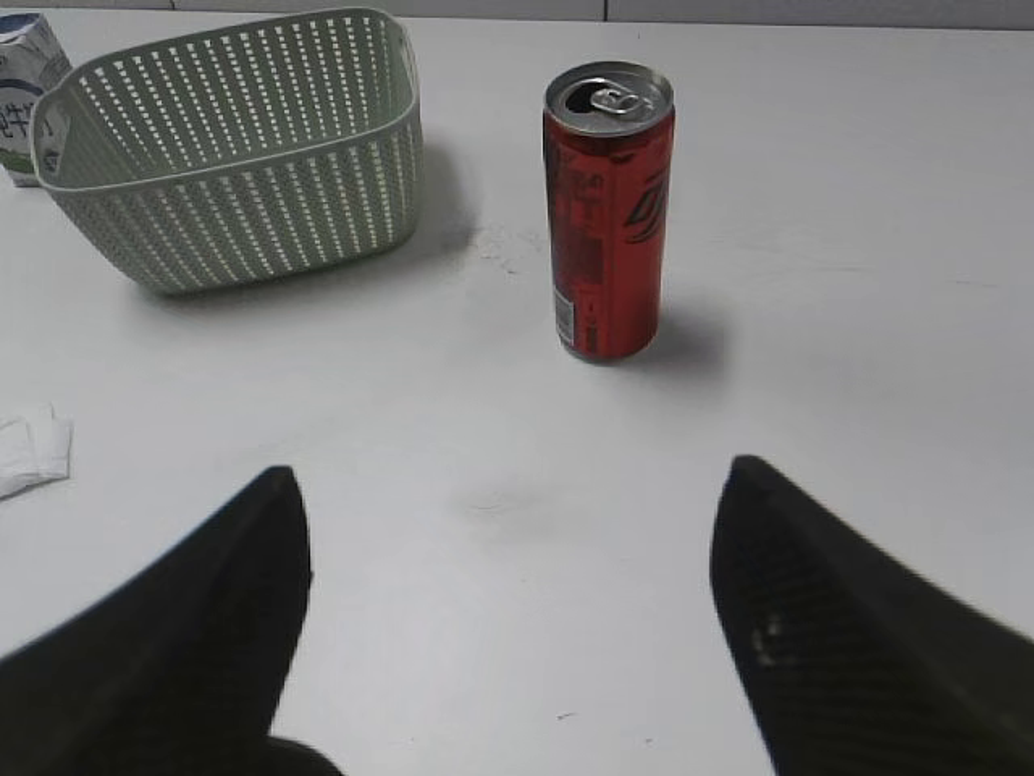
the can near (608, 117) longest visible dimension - 14 cm
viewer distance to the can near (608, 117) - 31 cm
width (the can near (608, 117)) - 5 cm
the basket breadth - 18 cm
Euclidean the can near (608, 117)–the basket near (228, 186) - 19 cm
